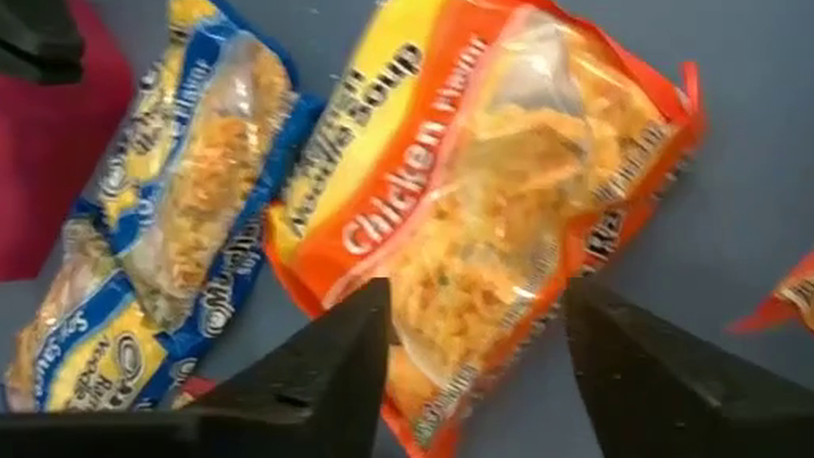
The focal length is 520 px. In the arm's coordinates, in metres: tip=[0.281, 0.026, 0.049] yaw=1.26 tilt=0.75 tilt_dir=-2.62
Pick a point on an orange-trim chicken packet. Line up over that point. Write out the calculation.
Orange-trim chicken packet: pixel (490, 206)
Spot straight below the gripper: (546, 299)
Offset right in the image: about -0.012 m
Offset up in the image: about 0.024 m
Image right, in the arm's axes = (cos(yaw), sin(yaw)) = (cos(1.26), sin(1.26)) = (0.306, 0.952)
Image up, in the arm's axes = (-sin(yaw), cos(yaw)) = (-0.952, 0.306)
Move = offset right * image right + offset up * image up = -0.012 * (0.306, 0.952) + 0.024 * (-0.952, 0.306) = (-0.027, -0.004) m
New position = tip + move = (0.281, 0.026) + (-0.027, -0.004) = (0.254, 0.022) m
Length of the move = sqrt((-0.027)^2 + (-0.004)^2) = 0.027 m
Lined up to begin with (within 0.02 m)? 0.027 >= 0.02, so no
